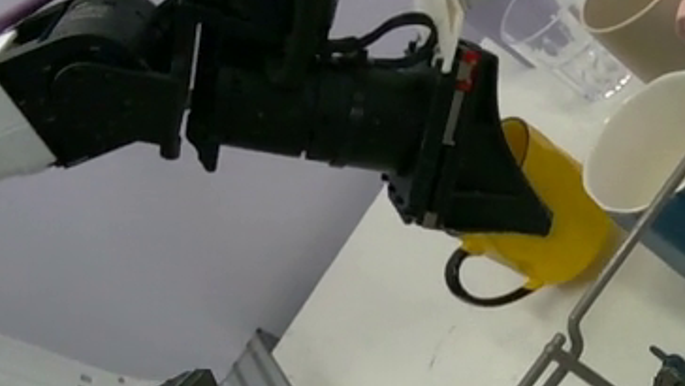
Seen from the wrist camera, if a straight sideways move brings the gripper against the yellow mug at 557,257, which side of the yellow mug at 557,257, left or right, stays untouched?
Right.
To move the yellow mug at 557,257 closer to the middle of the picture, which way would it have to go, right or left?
Left.
